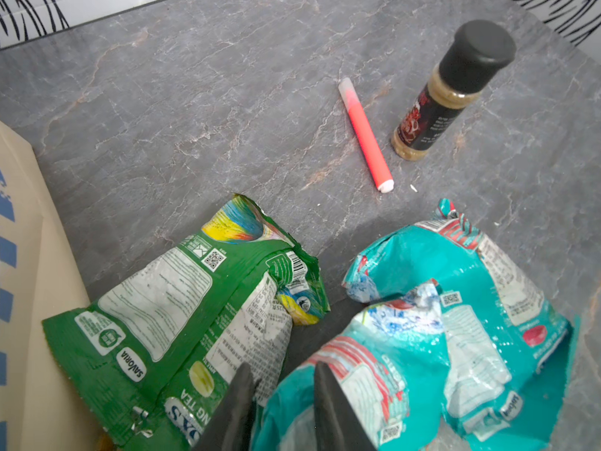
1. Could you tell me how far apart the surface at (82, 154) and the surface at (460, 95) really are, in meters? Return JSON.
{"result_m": 0.341}
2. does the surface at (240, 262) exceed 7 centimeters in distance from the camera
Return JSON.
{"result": true}
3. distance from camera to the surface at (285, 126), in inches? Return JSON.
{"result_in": 10.8}
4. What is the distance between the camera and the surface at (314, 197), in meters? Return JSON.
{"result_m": 0.245}
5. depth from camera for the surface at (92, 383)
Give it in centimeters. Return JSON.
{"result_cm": 13.3}
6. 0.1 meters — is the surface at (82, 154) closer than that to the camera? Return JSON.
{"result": false}
